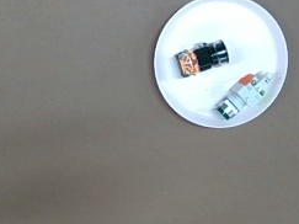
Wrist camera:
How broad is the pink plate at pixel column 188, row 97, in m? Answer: 0.185 meters
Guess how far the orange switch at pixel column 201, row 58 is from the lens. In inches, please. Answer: 25.5 inches
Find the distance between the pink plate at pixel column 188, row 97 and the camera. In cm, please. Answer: 67.4 centimeters
